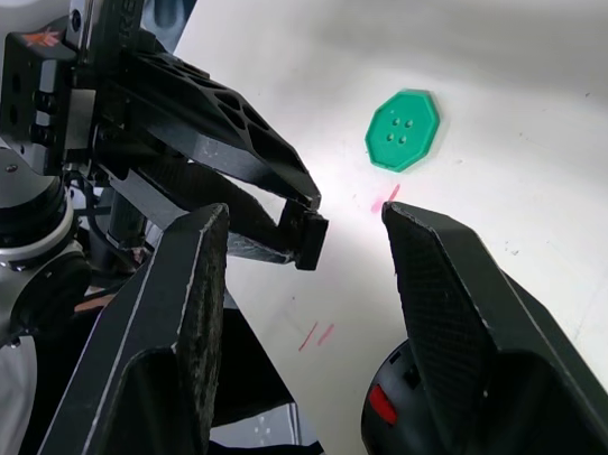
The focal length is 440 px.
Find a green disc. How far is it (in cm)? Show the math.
Pixel: (403, 126)
Edges: (389, 169), (415, 90)
Size in pixels = √((415 − 389)² + (169 − 90)²) = 83 px
True size ≈ 4.4 cm
Distance = focal length × true size ÷ size in pixels = 440 × 4.4 ÷ 83 = 23.3 cm
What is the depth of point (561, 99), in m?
0.175
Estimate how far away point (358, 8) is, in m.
0.293
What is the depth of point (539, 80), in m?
0.185
